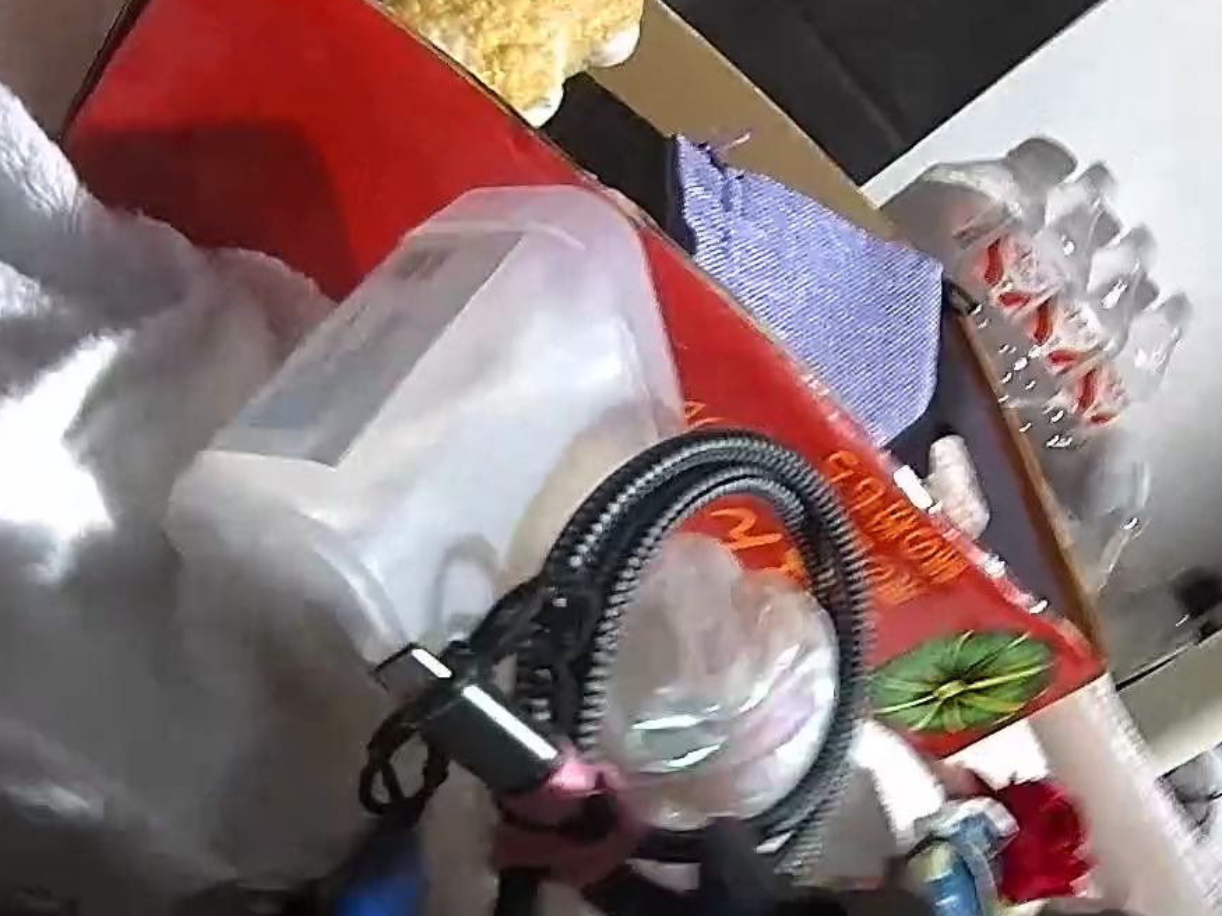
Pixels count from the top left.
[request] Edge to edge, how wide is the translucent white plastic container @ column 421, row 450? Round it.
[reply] ~5 centimeters
